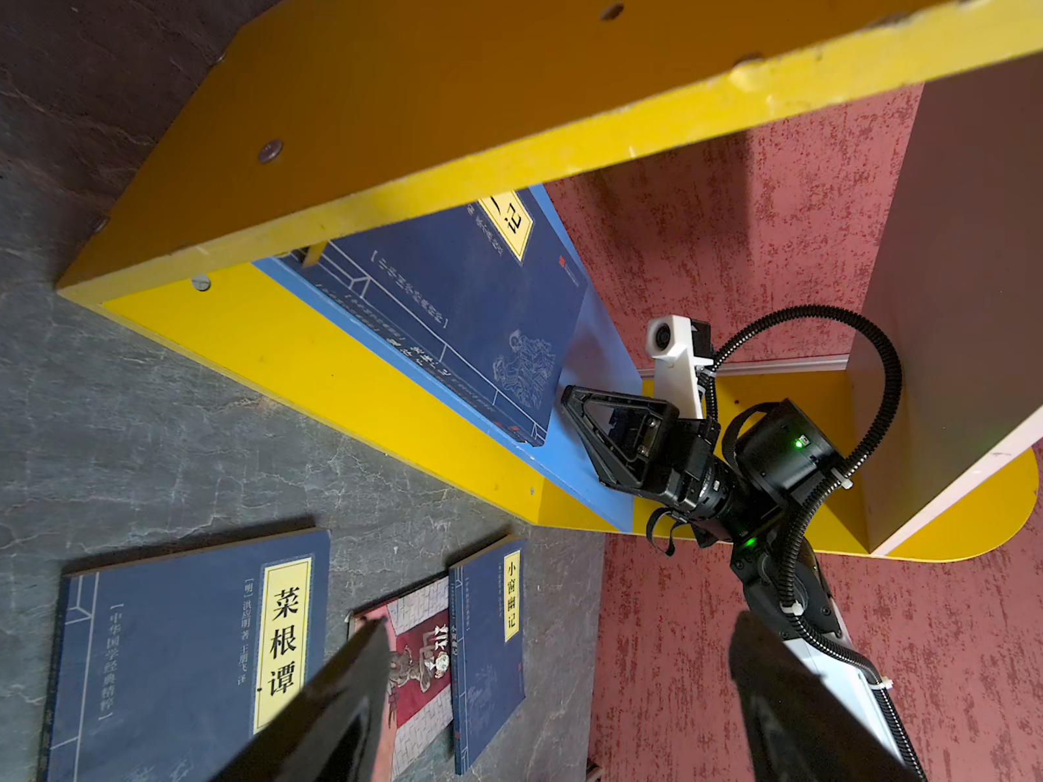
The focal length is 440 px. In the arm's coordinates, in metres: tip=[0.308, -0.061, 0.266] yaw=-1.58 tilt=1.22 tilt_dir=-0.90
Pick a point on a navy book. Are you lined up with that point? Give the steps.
Navy book: pixel (190, 637)
Spot straight below the gripper: (38, 554)
Gap right in the image ≈ 0.059 m
Gap up in the image ≈ -0.048 m
Image right, in the arm's axes = (cos(yaw), sin(yaw)) = (cos(-1.58), sin(-1.58)) = (-0.009, -1.000)
Image up, in the arm's axes = (-sin(yaw), cos(yaw)) = (1.000, -0.009)
Move = gap right × image right + gap up × image up = 0.059 × (-0.009, -1.000) + (-0.048) × (1.000, -0.009) = (-0.049, -0.059) m
New position = tip + move = (0.308, -0.061) + (-0.049, -0.059) = (0.259, -0.120) m
Length of the move = √((-0.049)² + (-0.059)²) = 0.077 m
Lined up (within 0.02 m)? 0.077 ≥ 0.02, so no
